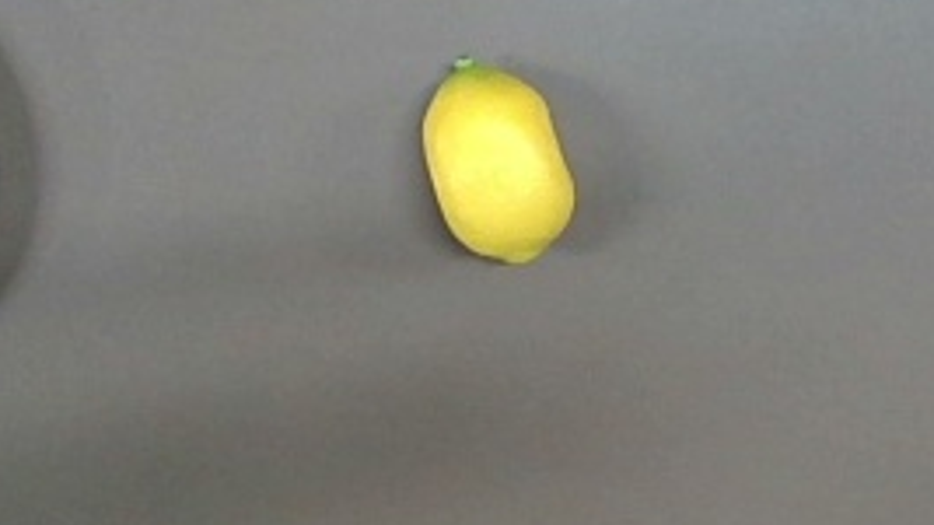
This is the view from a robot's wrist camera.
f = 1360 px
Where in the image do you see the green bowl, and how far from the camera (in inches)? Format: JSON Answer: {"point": null, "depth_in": null}
